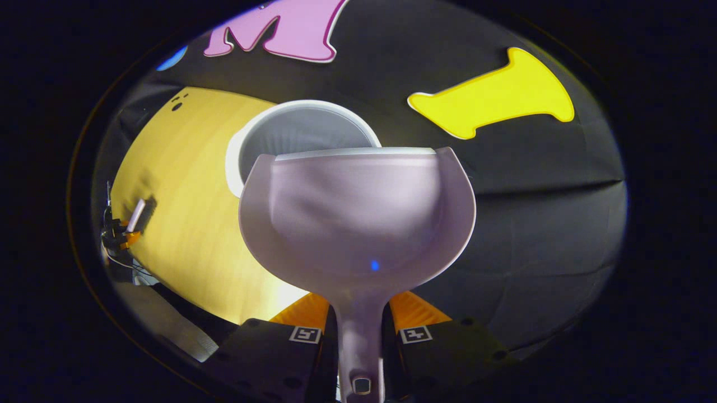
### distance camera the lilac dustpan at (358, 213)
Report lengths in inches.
About 6.0 in.

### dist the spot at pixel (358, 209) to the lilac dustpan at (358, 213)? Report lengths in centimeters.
About 0.4 cm.

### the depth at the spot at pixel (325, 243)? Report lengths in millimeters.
About 147 mm.

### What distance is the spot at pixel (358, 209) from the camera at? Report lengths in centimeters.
About 15.4 cm.

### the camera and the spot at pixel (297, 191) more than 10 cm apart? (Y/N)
Y.

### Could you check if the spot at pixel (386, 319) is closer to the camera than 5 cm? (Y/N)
N.

